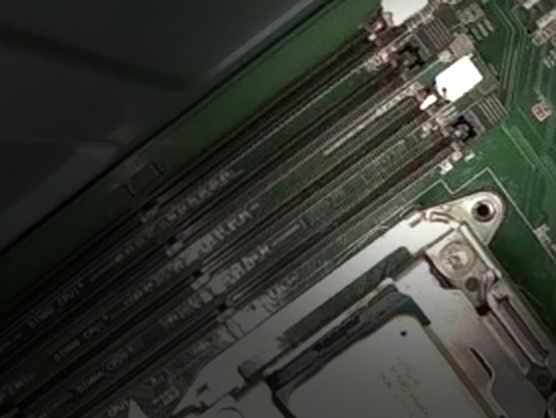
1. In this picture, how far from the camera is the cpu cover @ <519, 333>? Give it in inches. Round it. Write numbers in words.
Seven inches.
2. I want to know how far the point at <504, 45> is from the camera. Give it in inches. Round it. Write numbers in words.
Seven inches.
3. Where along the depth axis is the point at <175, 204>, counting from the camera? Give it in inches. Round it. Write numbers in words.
Eight inches.
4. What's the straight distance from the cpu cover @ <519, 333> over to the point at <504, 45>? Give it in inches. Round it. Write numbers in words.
Three inches.
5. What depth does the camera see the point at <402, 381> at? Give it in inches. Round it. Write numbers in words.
Seven inches.
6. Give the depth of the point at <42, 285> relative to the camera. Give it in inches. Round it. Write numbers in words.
Eight inches.
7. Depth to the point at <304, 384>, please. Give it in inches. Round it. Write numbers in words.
Eight inches.
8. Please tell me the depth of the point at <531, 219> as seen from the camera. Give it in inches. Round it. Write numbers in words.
Seven inches.
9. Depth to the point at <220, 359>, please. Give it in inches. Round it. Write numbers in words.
Eight inches.
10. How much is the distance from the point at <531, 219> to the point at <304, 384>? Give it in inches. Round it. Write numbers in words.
Three inches.
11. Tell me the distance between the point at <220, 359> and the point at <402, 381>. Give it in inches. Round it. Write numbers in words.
Two inches.
